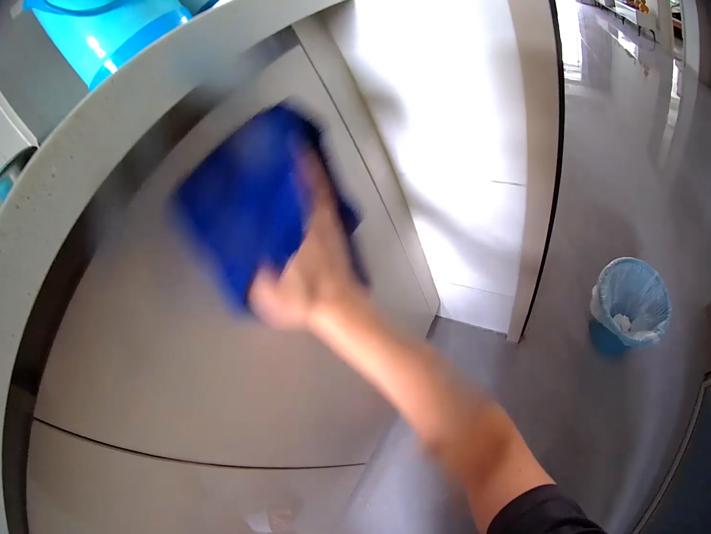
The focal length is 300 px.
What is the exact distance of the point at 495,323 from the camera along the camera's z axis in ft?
2.205

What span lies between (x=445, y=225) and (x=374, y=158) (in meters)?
0.176

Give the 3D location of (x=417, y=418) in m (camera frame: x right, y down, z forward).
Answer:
(0.063, 0.150, 0.264)

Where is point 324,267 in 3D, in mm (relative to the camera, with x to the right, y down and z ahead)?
(-27, 1, 254)

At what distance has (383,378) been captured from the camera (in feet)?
0.855

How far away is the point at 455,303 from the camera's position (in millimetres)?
668

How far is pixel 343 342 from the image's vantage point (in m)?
0.256

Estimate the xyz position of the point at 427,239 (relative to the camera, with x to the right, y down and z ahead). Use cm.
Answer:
(12.7, -4.9, 50.8)

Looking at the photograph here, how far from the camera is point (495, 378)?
0.677 meters

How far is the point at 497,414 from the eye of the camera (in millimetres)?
245

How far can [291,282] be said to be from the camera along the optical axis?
23.2 centimetres

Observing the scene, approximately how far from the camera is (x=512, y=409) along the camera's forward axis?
0.624 metres

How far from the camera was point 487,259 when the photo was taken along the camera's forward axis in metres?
0.471

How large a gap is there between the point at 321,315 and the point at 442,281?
1.367 feet
